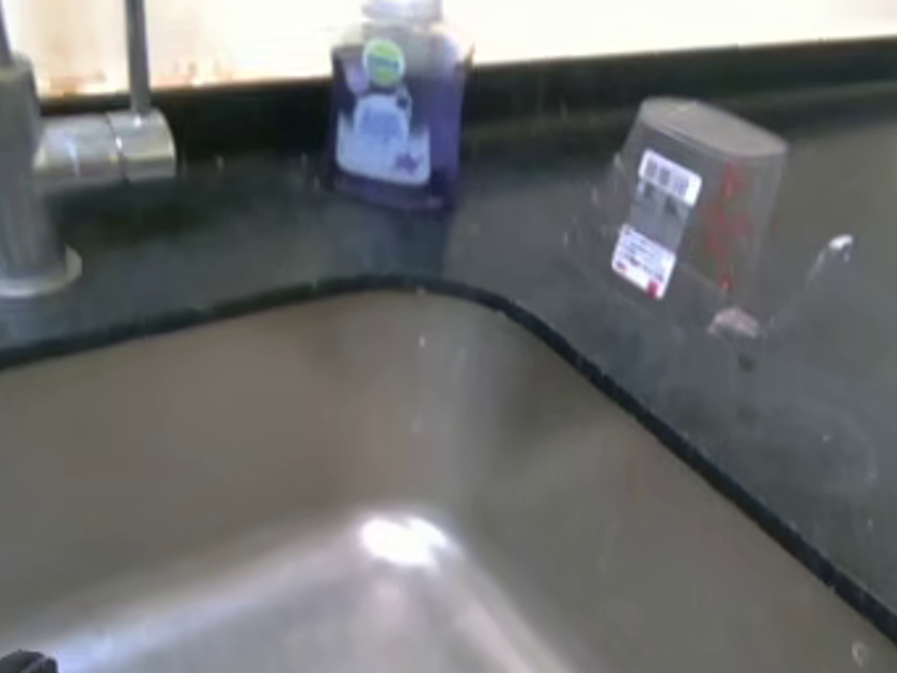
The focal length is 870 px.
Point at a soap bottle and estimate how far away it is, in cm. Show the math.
Position in the image: (399, 54)
Opposite edges: (335, 93), (461, 104)
Apparent size = √((461 - 335)² + (104 - 93)²) = 126 px
Actual size ≈ 7.3 cm
Distance from the camera = focal length · actual size / apparent size = 870 · 7.3 / 126 = 50.4 cm
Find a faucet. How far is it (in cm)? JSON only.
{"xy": [25, 157], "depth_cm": 35.7}
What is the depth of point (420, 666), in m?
0.474
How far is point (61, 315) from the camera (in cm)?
37.6
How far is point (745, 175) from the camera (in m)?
0.429
